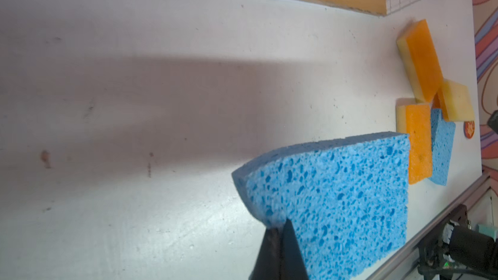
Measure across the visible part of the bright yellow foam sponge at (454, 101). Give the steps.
True size ≈ 7.4 cm
Edge pixels: (449, 80), (460, 121)
Size in the image = √((460 - 449)² + (121 - 80)²) = 42 px
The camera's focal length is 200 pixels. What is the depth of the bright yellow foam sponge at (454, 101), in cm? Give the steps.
Depth = focal length × true size / size in the image = 200 × 7.4 / 42 = 35.2 cm
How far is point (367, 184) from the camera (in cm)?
11.7
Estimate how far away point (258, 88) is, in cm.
20.1
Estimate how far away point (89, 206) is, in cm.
13.6
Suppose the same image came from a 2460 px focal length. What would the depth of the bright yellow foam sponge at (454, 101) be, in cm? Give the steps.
Depth = focal length × true size / size in the image = 2460 × 7.4 / 42 = 433.4 cm
